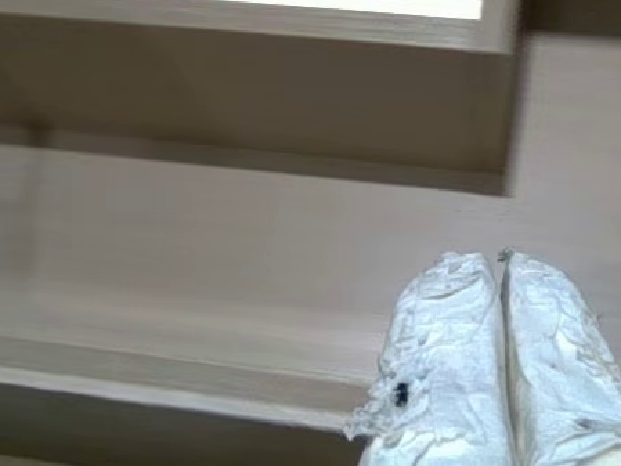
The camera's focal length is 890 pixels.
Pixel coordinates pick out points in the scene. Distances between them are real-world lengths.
> Can you estimate how far pixel column 253, row 306 is from pixel column 339, row 57? Roughly is fine.
0.16 m
> What's the range from the camera to pixel column 491, row 210? Roughly is fine.
0.53 m
> Camera-to-pixel column 266, row 248 range? Roughly is fine.
0.55 m
> Report the depth value at pixel column 437, row 43. Roughly is fine.
0.44 m
> Which has the lower depth value, pixel column 339, row 57 or pixel column 2, row 148?
Pixel column 339, row 57
